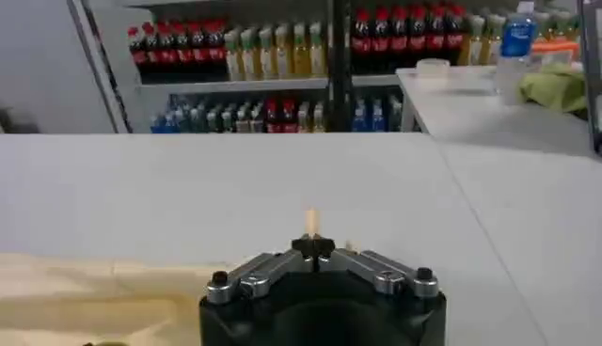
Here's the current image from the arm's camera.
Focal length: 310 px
> Camera distance of the spot at pixel column 146, row 158? Use m.
0.58 m
> Is the distance from the camera to the shirt near column 86, row 291 greater than the distance to the spot at pixel column 158, row 111?
no
> Give me the direct distance from the spot at pixel column 546, row 117 to the shirt near column 86, row 291. Use m.
0.85 m
